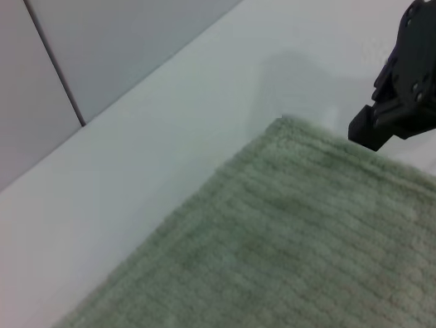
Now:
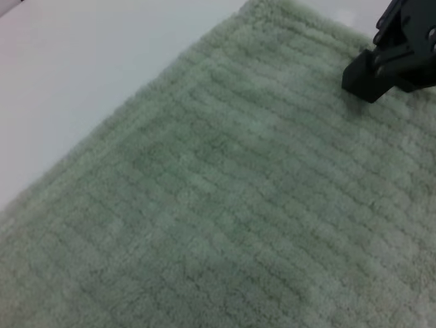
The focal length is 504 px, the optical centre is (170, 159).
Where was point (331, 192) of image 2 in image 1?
[355, 287]
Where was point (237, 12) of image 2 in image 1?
[263, 133]
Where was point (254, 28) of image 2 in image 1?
[278, 146]
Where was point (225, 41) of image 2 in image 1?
[255, 157]
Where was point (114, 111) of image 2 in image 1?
[165, 220]
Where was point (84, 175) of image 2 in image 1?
[142, 277]
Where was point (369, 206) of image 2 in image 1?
[387, 299]
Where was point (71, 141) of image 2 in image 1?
[129, 247]
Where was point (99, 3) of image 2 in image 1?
[146, 127]
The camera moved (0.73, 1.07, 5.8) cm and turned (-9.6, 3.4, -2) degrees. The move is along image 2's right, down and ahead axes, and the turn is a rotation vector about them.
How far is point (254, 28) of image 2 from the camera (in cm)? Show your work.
Same point in image 1: (278, 146)
Lens distortion: small
Without the rotation = (278, 146) rotated by (9.6, -3.4, 2) degrees = (251, 64)
Disparity in y = 64 − 28 = 36 px
Pixels from centre = 64 − 159 = -95 px
Depth = (focal length × move down − pixels from centre × move ahead) / disparity = (504 × 1.07 − (-95) × 5.8) / 36 = (539.28 − (-551)) / 36 = 1090.28 / 36 = 30.3 cm
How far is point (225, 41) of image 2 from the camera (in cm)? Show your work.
Same point in image 1: (255, 157)
Lens distortion: small
Without the rotation = (255, 157) rotated by (9.6, -3.4, 2) degrees = (227, 75)
Disparity in y = 75 − 41 = 34 px
Pixels from centre = 75 − 159 = -84 px
Depth = (focal length × move down − pixels from centre × move ahead) / disparity = (504 × 1.07 − (-84) × 5.8) / 34 = (539.28 − (-487.2)) / 34 = 1026.48 / 34 = 30.2 cm
